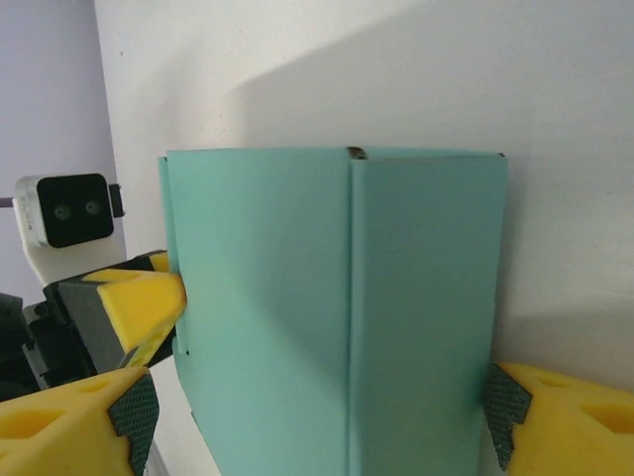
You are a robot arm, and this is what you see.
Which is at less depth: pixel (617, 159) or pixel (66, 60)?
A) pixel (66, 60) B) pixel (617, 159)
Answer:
B)
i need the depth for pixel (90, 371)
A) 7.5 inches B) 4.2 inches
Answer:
A)
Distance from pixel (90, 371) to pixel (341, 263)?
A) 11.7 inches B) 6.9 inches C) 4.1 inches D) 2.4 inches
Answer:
B)
